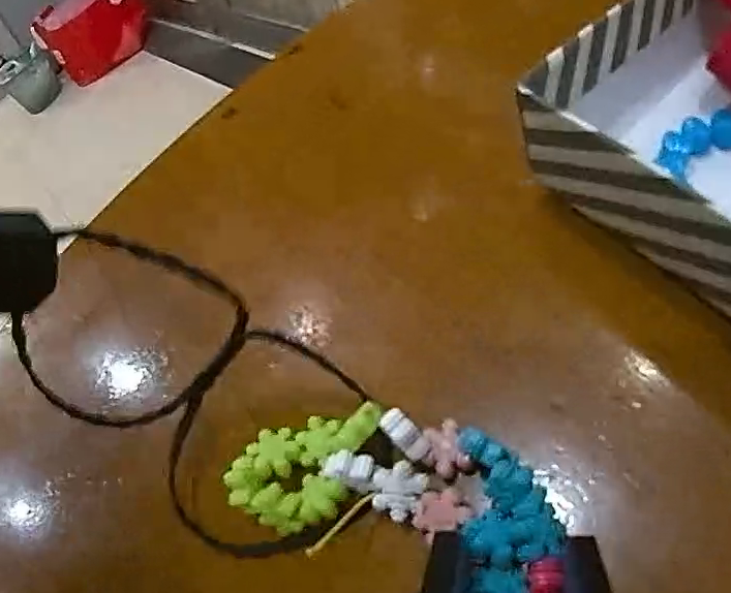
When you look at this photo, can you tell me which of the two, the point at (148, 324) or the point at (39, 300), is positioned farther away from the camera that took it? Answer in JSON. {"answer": "point at (148, 324)"}
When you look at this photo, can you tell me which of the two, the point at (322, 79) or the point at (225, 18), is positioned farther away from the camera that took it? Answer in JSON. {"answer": "point at (225, 18)"}
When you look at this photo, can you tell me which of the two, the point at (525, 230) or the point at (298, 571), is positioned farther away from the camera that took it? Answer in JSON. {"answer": "point at (525, 230)"}
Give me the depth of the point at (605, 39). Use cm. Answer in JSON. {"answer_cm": 15.0}
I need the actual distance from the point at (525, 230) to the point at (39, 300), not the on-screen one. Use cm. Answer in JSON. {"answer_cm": 12.3}
